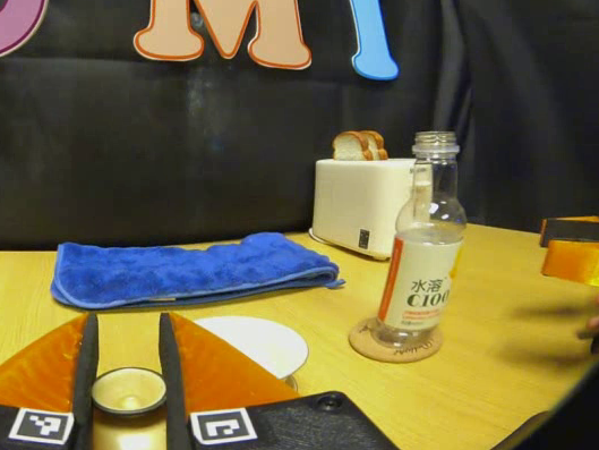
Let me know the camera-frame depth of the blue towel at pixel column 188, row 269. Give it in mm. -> 389mm
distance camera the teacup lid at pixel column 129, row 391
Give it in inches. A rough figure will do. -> 4in
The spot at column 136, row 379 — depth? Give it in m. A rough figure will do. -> 0.11m
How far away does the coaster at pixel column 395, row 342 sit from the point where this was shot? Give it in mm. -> 311mm
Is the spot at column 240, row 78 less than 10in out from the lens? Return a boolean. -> false
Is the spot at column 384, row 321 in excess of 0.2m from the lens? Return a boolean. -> true
